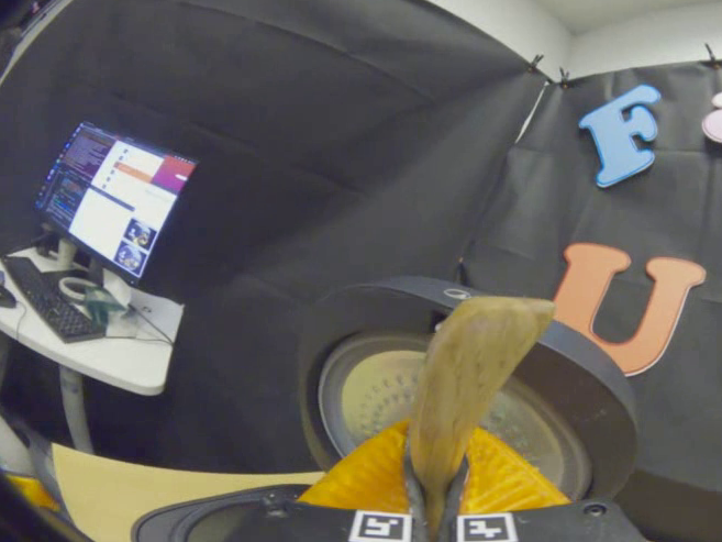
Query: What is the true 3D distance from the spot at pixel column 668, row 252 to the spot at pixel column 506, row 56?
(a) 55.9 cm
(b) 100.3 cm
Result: (b)
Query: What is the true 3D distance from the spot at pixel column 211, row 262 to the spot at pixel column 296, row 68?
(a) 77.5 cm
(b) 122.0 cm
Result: (a)
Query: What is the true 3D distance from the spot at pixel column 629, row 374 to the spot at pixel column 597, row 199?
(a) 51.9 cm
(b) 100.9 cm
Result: (a)
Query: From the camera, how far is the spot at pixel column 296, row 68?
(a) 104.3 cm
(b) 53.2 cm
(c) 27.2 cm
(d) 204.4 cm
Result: (a)
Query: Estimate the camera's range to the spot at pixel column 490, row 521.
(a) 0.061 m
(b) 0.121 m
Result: (a)
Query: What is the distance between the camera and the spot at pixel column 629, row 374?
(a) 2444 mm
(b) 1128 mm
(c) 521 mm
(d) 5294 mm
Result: (c)
